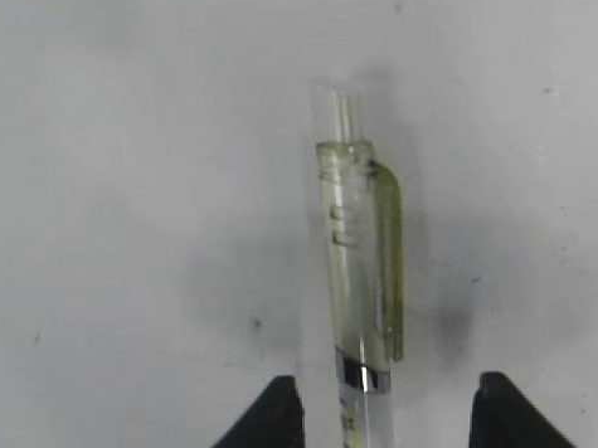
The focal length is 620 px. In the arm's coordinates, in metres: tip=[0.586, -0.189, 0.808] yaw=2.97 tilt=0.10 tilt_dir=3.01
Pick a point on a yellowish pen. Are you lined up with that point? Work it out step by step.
Yellowish pen: pixel (360, 363)
Spot straight below the gripper: (379, 368)
Gap right in the picture ≈ -0.003 m
Gap up in the picture ≈ 0.001 m
Picture right, in the arm's axes = (cos(yaw), sin(yaw)) = (cos(2.97), sin(2.97)) = (-0.985, 0.171)
Picture up, in the arm's axes = (-sin(yaw), cos(yaw)) = (-0.171, -0.985)
Move = gap right · picture right + gap up · picture up = -0.003 · (-0.985, 0.171) + 0.001 · (-0.171, -0.985) = (0.003, -0.001) m
Goal = tip + move = (0.586, -0.189) + (0.003, -0.001) = (0.589, -0.190) m
Length of the move = √(0.003² + (-0.001)²) = 0.003 m
Lined up (within 0.02 m)? 0.003 < 0.02, so yes
